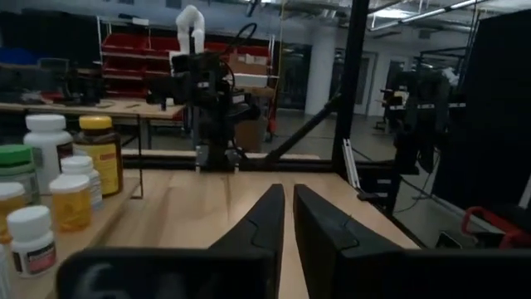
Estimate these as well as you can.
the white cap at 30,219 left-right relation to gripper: left
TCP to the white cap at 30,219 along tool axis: 138 mm
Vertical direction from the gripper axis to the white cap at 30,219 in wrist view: down
